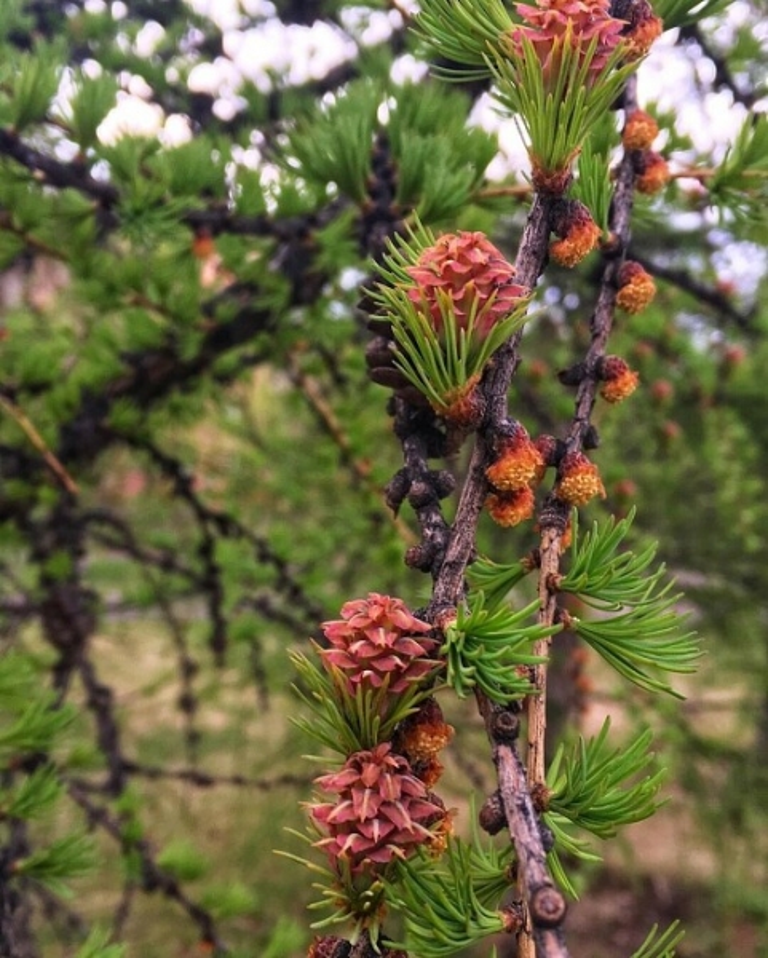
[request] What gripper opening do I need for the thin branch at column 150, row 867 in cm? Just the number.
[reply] 0.5
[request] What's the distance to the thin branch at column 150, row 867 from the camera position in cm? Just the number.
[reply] 38.7
